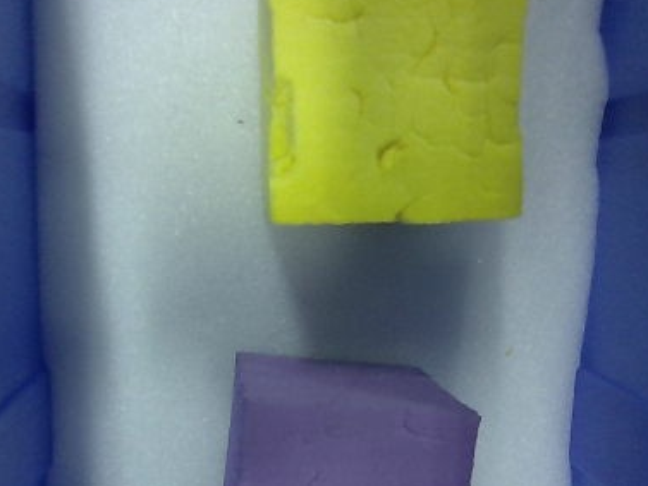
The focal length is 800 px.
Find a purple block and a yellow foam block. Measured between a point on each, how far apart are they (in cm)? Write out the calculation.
Purple block: pixel (348, 479), depth ~ 20.1 cm
Yellow foam block: pixel (397, 42), depth ~ 18.4 cm
Difference in the image plane ~ 10.6 cm
Depth difference = 20.1 - 18.4 = 1.7 cm
Distance = sqrt(difference in the image plane**2 + depth difference**2) = sqrt(10.6**2 + 1.7**2) = 10.7 cm
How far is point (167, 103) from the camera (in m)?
0.240
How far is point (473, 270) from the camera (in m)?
0.251
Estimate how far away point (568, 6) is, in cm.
23.8
